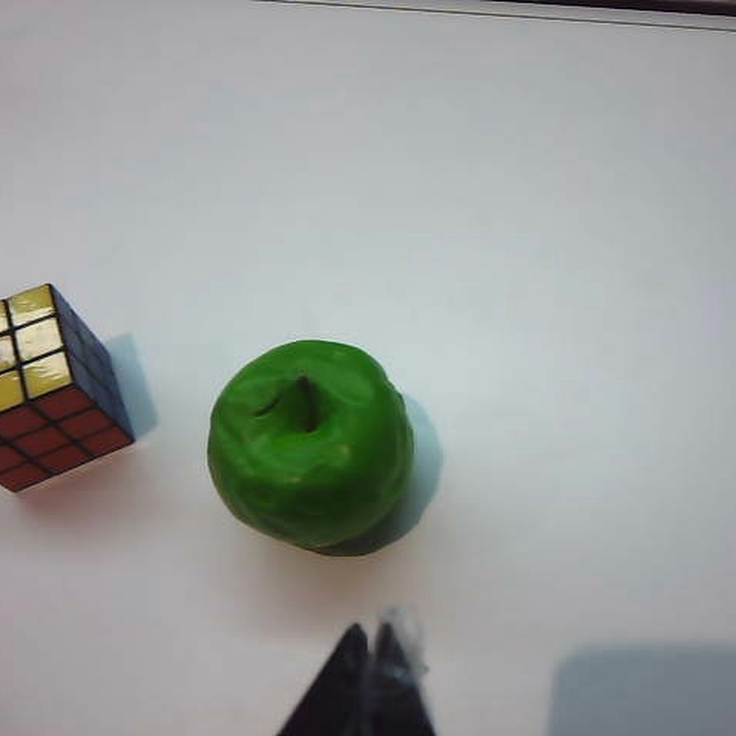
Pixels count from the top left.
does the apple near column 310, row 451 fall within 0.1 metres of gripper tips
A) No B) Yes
A) No
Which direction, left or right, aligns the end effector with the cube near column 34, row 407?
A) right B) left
B) left
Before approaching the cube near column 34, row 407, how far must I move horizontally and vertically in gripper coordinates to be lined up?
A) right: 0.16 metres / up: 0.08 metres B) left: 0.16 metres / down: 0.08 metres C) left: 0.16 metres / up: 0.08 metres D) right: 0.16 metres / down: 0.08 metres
B) left: 0.16 metres / down: 0.08 metres
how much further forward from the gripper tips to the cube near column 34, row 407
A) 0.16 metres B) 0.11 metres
A) 0.16 metres
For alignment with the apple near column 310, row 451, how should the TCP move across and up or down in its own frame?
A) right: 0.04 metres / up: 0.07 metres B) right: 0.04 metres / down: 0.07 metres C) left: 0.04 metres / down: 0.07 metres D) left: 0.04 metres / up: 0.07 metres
C) left: 0.04 metres / down: 0.07 metres
